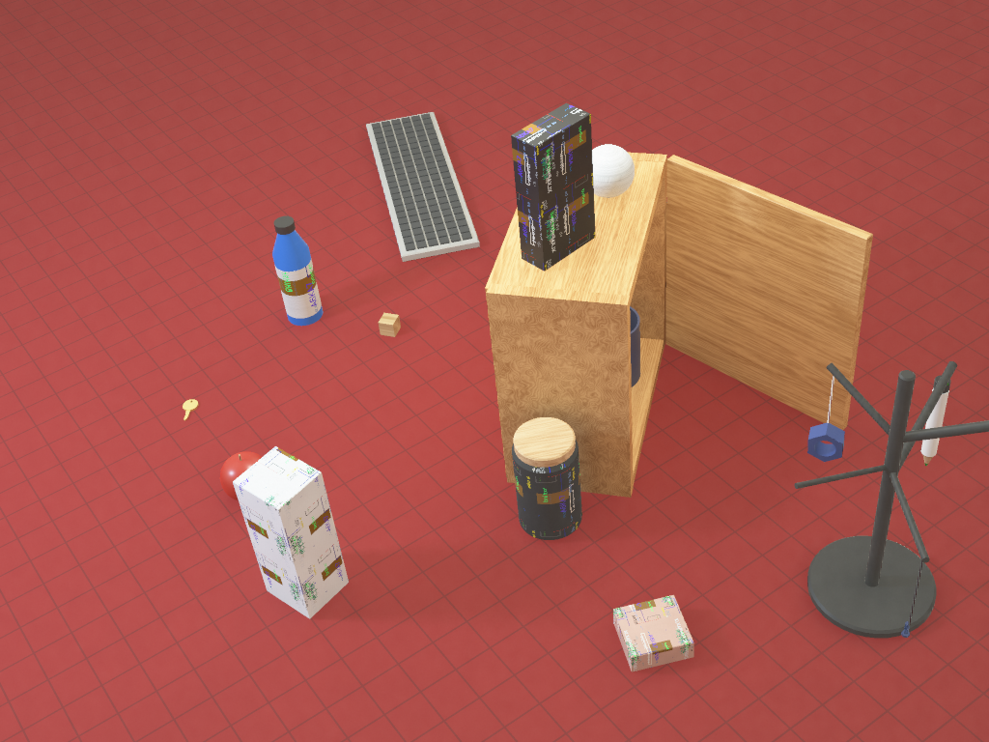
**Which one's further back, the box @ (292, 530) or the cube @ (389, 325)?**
cube

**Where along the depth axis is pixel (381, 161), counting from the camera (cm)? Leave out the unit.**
234

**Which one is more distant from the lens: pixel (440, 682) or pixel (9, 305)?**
pixel (9, 305)

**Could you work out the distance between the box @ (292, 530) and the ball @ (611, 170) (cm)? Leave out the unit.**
58

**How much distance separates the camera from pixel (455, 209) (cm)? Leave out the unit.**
221

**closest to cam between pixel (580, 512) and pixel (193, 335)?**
pixel (580, 512)

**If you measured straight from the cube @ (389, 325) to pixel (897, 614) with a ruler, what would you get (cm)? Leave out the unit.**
86

